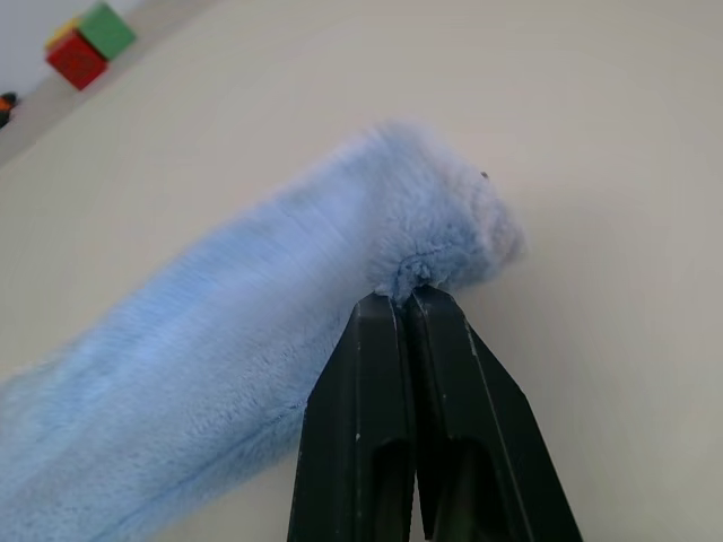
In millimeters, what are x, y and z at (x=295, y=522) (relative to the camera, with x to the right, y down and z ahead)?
(-8, 31, 54)

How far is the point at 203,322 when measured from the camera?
132 mm

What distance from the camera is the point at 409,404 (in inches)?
2.49

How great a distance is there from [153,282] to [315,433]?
0.12m

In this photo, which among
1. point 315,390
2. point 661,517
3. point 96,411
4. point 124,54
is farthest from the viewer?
point 124,54

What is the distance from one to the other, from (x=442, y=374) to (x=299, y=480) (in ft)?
0.08

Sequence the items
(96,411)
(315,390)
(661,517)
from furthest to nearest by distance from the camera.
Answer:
(96,411) → (661,517) → (315,390)

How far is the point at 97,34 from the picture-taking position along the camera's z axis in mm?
453

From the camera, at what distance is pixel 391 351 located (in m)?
0.07

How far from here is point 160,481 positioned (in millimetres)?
105

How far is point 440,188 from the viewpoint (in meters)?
0.10

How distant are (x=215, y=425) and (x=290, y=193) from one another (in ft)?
0.25

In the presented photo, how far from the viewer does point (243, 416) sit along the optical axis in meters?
0.10

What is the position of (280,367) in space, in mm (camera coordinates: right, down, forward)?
(-19, 23, 106)

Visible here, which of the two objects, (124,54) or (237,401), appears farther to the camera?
(124,54)

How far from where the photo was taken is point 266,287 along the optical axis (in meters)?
0.13

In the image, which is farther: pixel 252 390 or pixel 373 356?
pixel 252 390

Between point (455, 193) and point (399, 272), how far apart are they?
23 mm

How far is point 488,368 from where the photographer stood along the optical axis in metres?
0.07

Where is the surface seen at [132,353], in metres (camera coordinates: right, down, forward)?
(-0.073, 0.027, 0.143)

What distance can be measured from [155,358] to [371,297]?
0.09 m

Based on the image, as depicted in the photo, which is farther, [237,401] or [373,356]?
[237,401]
